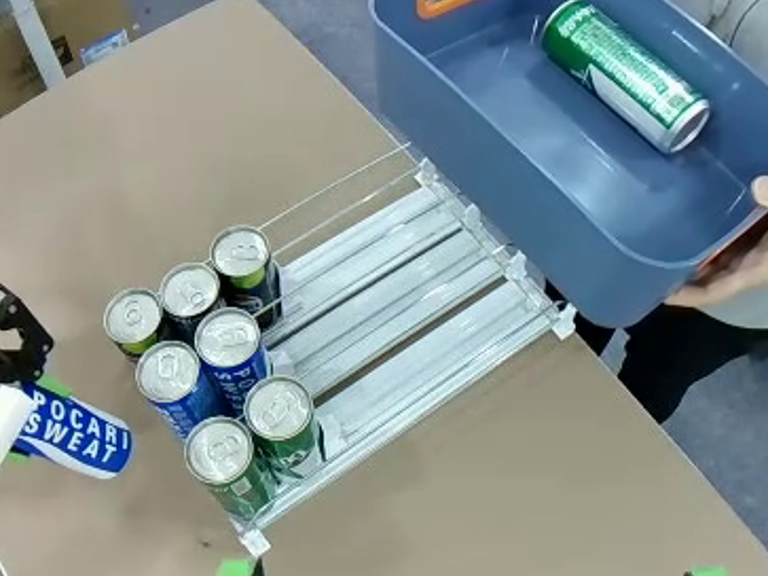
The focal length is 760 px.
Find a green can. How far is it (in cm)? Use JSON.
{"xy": [280, 409], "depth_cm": 55.6}
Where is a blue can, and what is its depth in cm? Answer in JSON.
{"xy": [172, 382], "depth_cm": 55.7}
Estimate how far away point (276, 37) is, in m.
0.90
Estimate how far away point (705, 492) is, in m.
0.70
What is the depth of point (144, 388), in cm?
55.5
